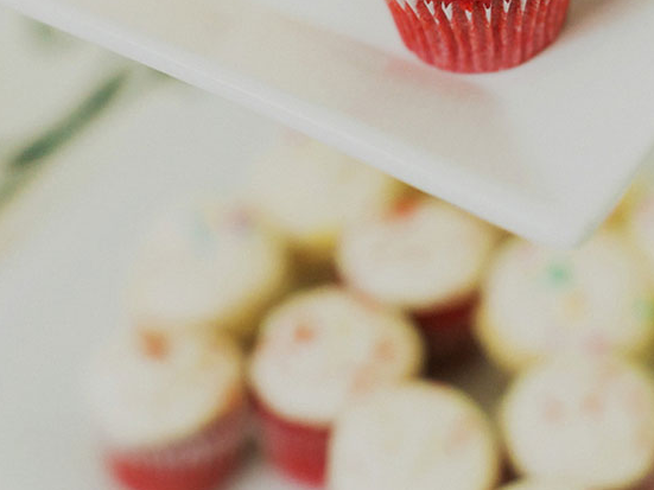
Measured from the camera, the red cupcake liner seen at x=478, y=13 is forty-three centimetres away.
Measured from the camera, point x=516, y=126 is forty-two centimetres away.
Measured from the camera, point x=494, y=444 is fifty-seven centimetres away.
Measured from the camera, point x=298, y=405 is fifty-nine centimetres away.
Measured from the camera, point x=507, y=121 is forty-two centimetres away.
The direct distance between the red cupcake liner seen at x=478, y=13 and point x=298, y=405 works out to twenty centimetres.
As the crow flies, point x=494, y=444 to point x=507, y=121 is eighteen centimetres.
